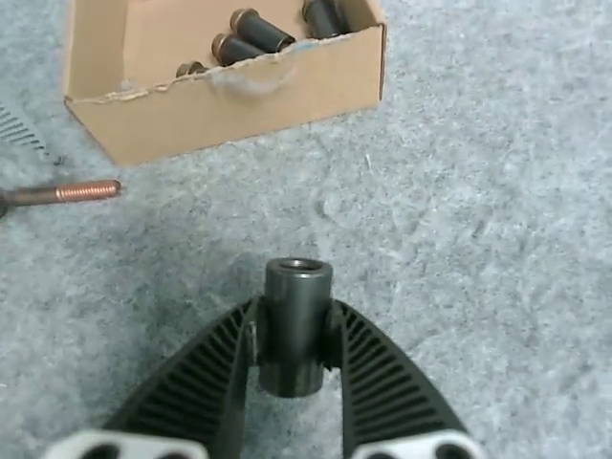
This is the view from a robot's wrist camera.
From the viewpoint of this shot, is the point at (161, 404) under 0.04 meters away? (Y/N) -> N
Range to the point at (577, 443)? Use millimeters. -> 150 millimeters
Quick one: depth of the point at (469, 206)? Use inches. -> 7.9 inches
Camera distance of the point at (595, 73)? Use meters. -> 0.234 meters
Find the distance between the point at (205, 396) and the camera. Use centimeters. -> 8.8 centimeters
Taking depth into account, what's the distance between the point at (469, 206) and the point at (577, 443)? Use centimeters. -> 10.2 centimeters
